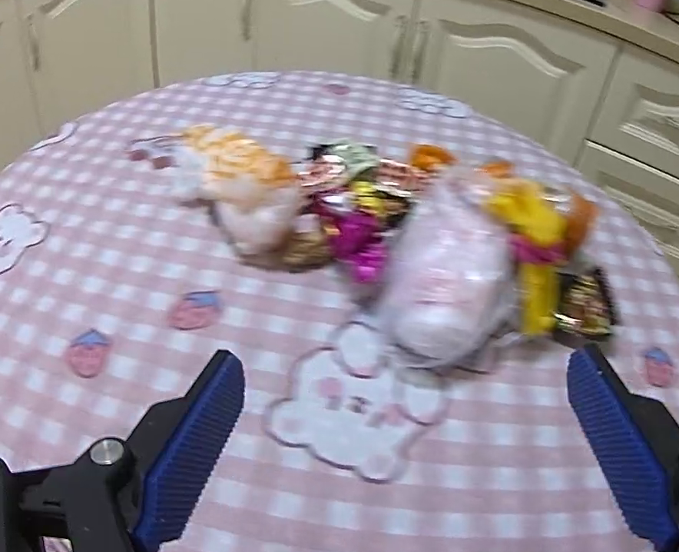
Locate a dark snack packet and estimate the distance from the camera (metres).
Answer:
(584, 300), 0.257 metres

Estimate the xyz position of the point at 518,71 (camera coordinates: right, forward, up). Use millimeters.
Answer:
(340, 803, 393)

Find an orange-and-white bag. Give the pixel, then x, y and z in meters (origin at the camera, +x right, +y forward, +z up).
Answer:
(238, 174), at (-0.060, 0.271, 0.058)

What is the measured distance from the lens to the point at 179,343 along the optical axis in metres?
0.24

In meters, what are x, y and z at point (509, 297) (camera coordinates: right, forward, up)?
(0.087, 0.232, -0.012)

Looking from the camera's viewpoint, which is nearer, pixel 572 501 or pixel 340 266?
pixel 572 501

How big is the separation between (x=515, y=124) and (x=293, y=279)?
77.4 cm

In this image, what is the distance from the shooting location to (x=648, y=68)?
66.2cm

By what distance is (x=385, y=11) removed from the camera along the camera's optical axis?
2.817 feet

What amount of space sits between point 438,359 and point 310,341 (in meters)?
0.07

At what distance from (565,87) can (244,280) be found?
2.565 feet

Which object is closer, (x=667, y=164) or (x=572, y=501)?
(x=572, y=501)

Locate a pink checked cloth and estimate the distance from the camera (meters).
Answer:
[92,267], 0.271 meters

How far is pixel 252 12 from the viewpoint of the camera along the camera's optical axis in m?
1.01

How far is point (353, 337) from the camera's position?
0.25m

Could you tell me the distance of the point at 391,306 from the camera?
238 mm

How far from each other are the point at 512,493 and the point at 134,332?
208mm

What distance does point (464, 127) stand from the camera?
42.4 cm

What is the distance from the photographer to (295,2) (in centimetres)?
93.9

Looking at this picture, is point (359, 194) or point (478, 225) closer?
point (478, 225)

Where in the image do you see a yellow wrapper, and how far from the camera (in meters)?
(534, 252), 0.221 meters
